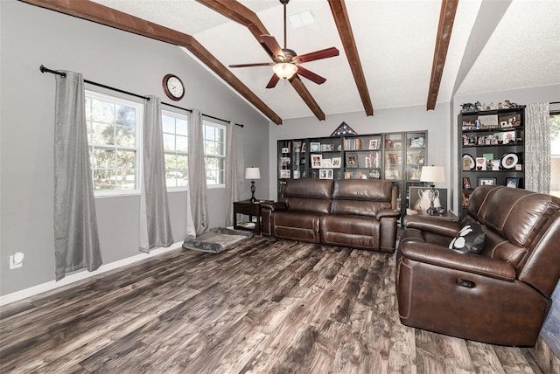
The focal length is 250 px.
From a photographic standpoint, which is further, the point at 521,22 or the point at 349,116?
the point at 349,116

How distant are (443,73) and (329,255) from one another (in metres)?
3.52

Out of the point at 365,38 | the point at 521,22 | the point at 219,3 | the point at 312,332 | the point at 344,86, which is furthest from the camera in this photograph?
the point at 344,86

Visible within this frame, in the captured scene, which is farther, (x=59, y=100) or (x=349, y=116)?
(x=349, y=116)

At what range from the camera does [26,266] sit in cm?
241

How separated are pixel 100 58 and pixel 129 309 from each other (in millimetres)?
2768

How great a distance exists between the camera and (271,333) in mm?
1811

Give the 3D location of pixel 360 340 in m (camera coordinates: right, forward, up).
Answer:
(0.55, 1.74, -1.05)

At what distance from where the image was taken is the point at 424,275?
5.73 feet

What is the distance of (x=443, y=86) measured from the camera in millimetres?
4551

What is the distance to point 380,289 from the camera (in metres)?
2.49

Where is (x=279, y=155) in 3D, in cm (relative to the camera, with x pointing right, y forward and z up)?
(-1, 659, 80)

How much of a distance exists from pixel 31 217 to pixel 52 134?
2.76 ft

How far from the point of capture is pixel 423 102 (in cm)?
516

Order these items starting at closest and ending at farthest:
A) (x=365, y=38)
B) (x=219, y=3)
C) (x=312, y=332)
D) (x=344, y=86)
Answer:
(x=312, y=332) < (x=219, y=3) < (x=365, y=38) < (x=344, y=86)

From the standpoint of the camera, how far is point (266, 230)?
4500mm

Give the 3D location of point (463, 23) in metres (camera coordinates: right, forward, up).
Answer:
(2.24, 3.11, 2.01)

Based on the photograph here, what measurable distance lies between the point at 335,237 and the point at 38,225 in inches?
139

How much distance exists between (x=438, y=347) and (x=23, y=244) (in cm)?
356

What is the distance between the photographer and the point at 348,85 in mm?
4840

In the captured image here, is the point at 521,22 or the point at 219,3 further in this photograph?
the point at 219,3

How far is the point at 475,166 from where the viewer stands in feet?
13.4

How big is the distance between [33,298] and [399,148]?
6034 mm
